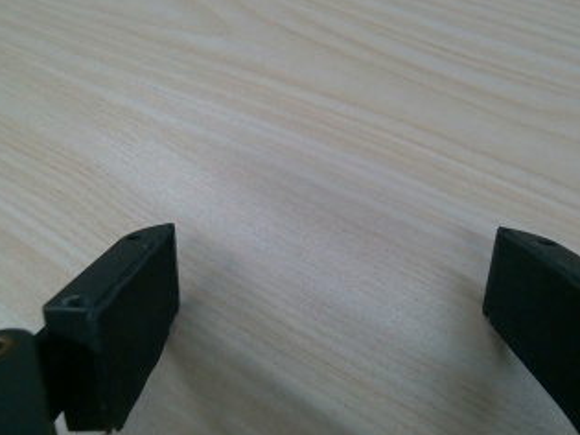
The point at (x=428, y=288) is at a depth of 10.7 cm.
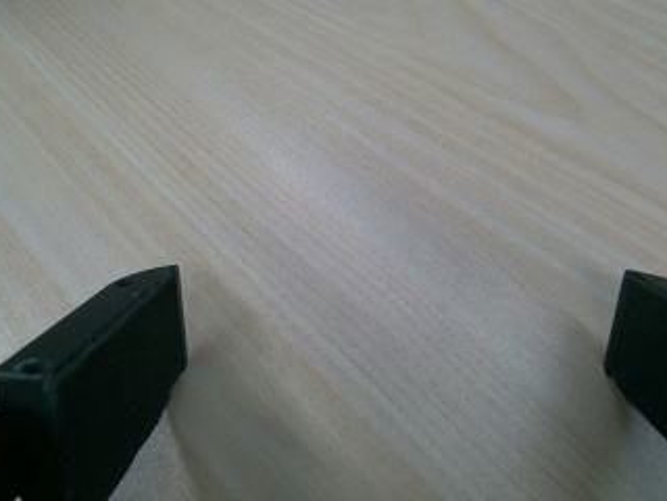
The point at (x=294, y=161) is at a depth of 12.4 cm.
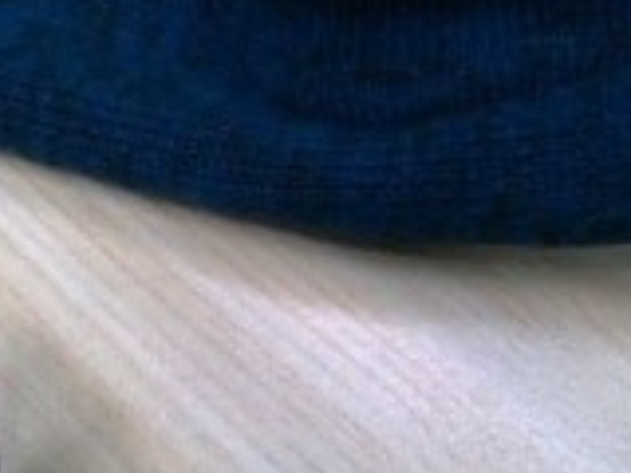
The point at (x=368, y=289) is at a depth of 11.2 cm.
